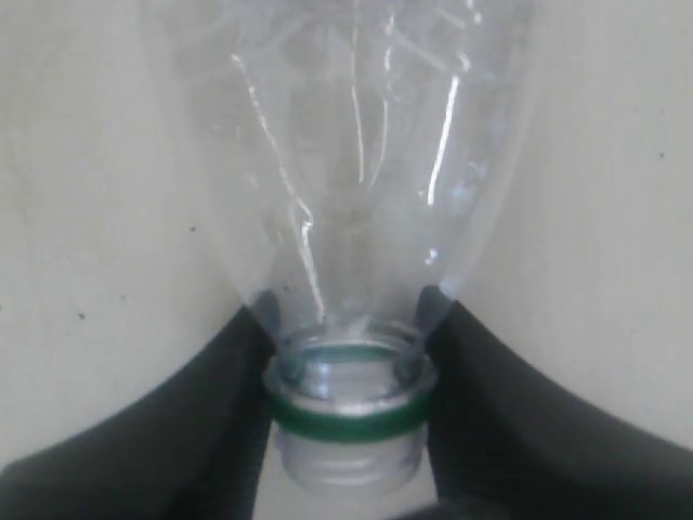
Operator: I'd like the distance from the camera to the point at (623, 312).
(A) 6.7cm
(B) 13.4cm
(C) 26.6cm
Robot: B
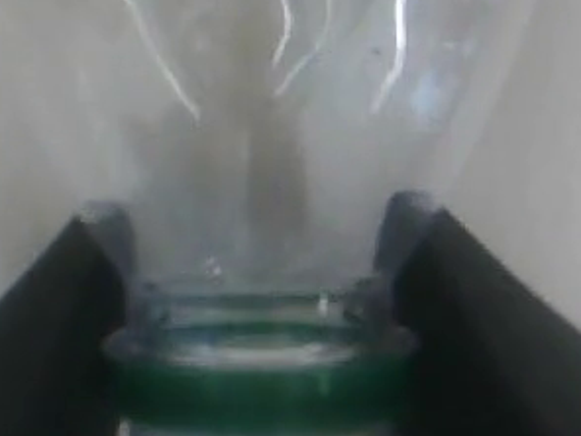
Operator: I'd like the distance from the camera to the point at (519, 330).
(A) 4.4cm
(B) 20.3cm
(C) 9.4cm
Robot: C
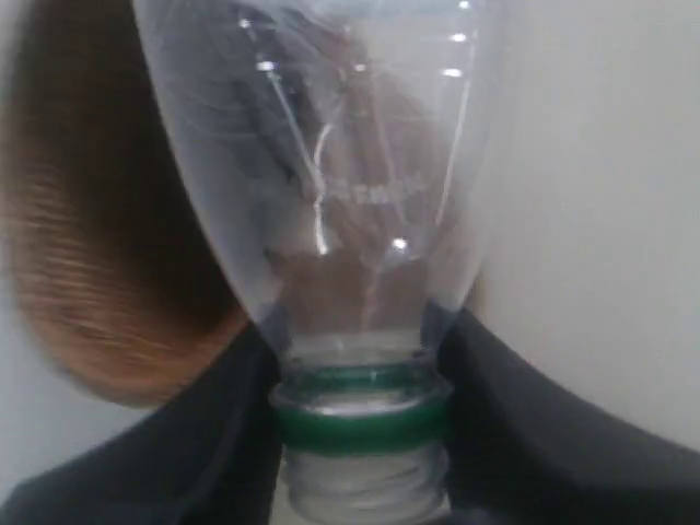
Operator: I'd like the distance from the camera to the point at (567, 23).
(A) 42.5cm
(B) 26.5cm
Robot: A
